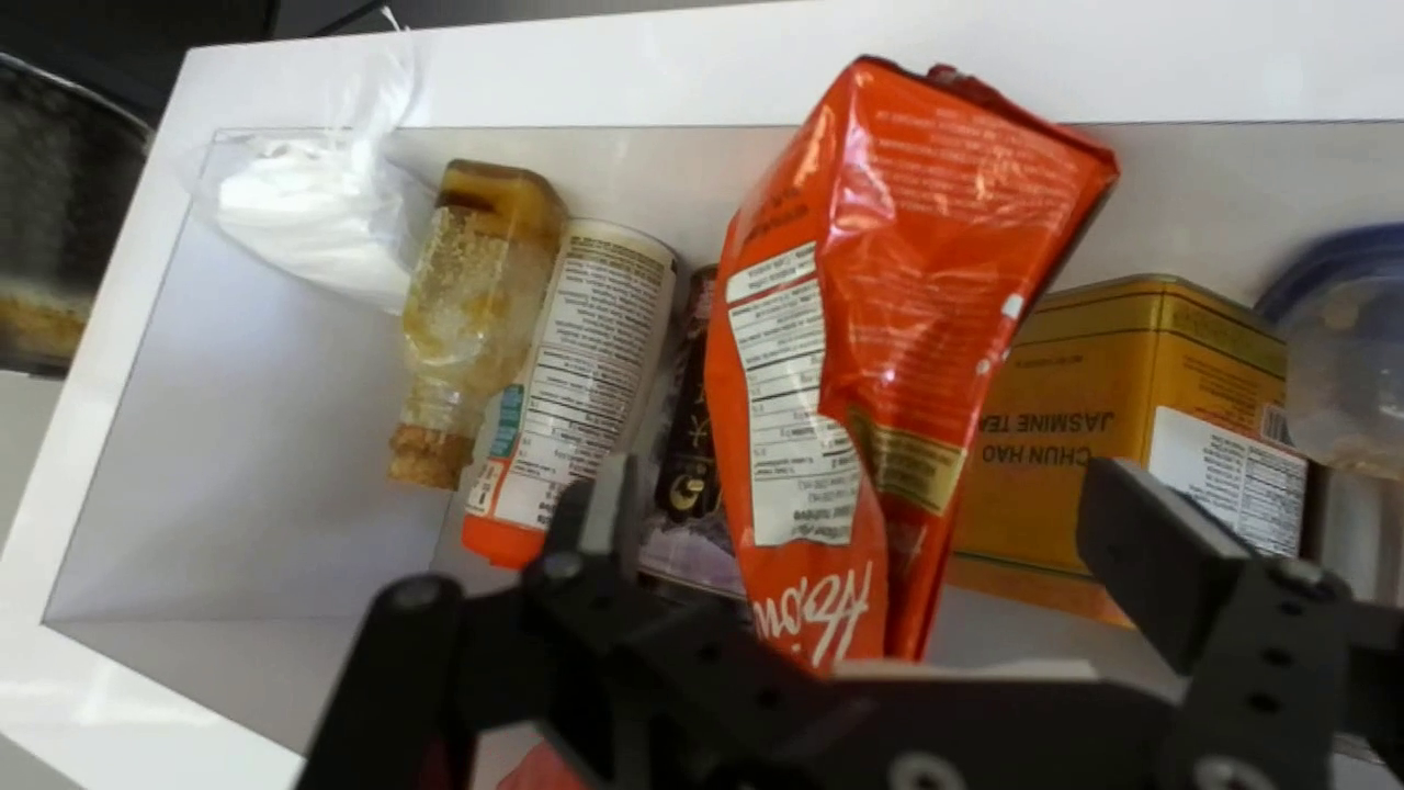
The true length of the white canister at pixel x=587, y=362, not its pixel size, is 0.145 m.
Seen from the camera, of the jasmine tea tin at pixel x=1064, y=439 and the white canister at pixel x=587, y=362 the further one is the white canister.
A grasp on the white canister at pixel x=587, y=362 requires a jaw opening of about 0.051 m.
Along the camera's viewing axis, the corked bottle at pixel x=477, y=319 is 0.294 m out.
